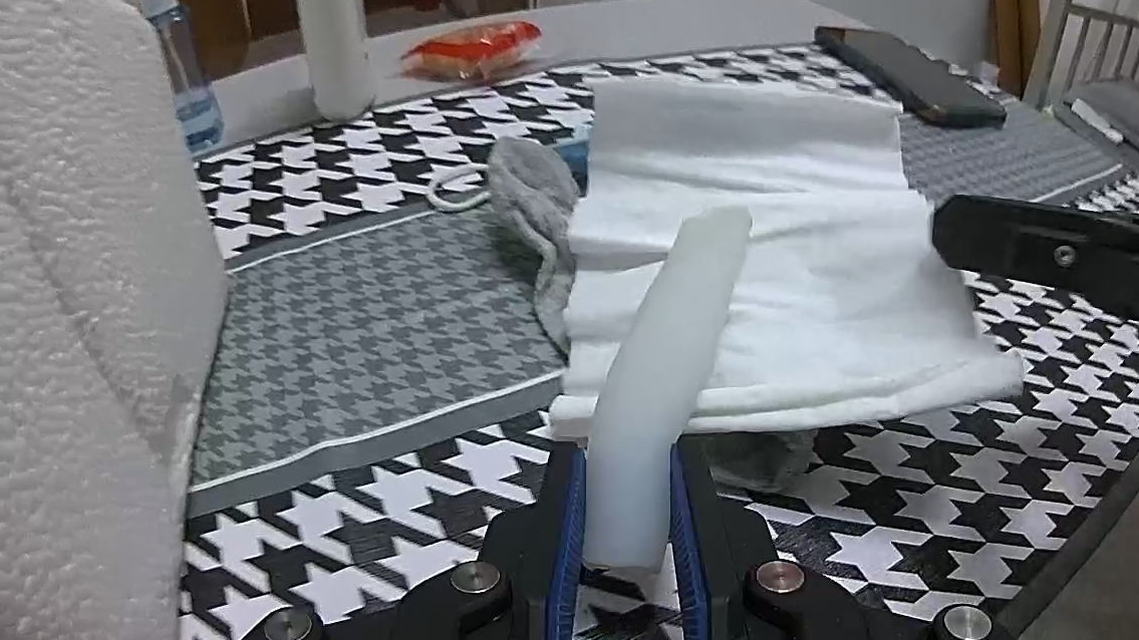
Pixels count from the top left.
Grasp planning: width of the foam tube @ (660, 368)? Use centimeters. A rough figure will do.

About 2 centimeters.

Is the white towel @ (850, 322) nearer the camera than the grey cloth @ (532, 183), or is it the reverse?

The white towel.

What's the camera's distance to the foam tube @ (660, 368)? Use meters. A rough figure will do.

About 0.14 meters.

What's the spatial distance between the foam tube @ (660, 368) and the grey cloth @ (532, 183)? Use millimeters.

About 104 millimeters.

